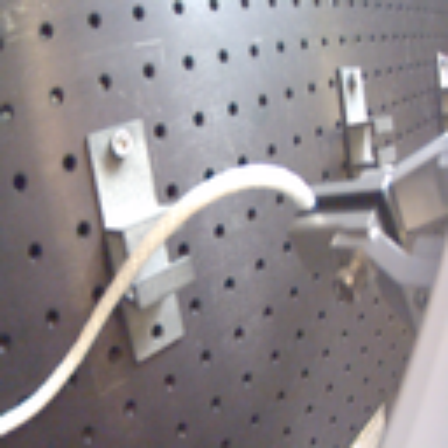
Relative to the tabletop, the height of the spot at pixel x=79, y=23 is 0.0 cm.
